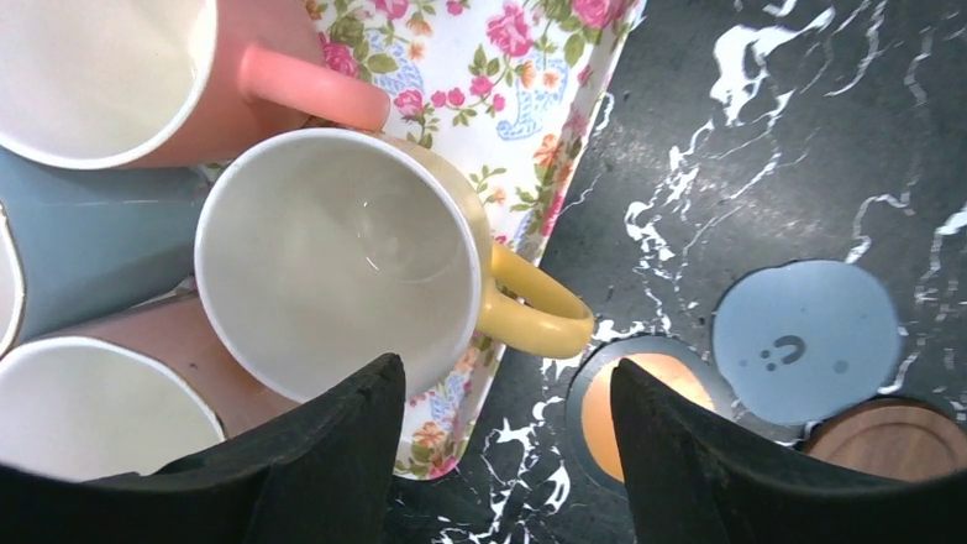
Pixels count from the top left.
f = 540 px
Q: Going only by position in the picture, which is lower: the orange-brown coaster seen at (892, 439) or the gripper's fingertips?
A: the orange-brown coaster seen at (892, 439)
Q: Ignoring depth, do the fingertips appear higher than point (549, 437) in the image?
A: yes
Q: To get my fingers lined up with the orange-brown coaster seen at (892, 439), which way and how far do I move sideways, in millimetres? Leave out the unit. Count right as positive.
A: 189
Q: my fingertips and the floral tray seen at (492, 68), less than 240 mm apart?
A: yes
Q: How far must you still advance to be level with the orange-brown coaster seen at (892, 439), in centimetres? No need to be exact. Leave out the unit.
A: 3
